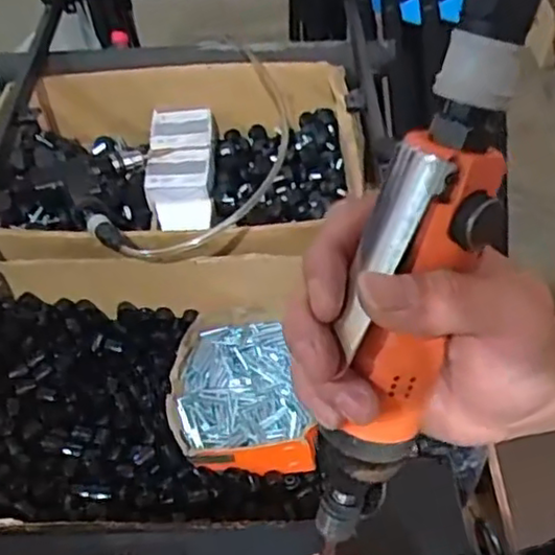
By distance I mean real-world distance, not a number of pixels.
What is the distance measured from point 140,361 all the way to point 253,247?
189mm

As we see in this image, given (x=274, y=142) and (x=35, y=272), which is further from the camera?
(x=274, y=142)

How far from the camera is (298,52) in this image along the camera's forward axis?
42.36 inches

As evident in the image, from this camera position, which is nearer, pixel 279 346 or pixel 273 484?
pixel 273 484

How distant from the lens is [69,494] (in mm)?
684

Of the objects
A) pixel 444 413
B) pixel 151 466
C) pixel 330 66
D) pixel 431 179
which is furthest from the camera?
pixel 330 66

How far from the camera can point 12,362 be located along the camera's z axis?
0.775 meters

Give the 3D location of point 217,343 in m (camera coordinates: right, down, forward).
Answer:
(-0.072, 0.080, 0.827)

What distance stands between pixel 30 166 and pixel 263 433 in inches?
20.99

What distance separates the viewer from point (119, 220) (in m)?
0.947

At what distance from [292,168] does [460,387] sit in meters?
0.770

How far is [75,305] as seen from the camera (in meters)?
0.826

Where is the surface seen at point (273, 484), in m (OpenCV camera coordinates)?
(-0.005, 0.218, 0.720)

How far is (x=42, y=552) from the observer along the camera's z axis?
51.3cm

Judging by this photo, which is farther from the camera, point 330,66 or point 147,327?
point 330,66

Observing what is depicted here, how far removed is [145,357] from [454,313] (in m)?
0.627

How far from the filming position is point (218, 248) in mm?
831

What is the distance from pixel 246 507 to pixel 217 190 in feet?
1.623

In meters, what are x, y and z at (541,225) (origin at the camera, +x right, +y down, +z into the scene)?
(0.854, -0.167, 2.250)

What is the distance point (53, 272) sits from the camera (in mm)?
800

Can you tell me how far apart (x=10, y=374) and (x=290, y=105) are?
23.06 inches

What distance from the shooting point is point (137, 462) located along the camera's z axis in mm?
714

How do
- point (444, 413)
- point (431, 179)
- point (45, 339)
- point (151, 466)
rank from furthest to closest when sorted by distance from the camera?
point (45, 339) → point (151, 466) → point (444, 413) → point (431, 179)
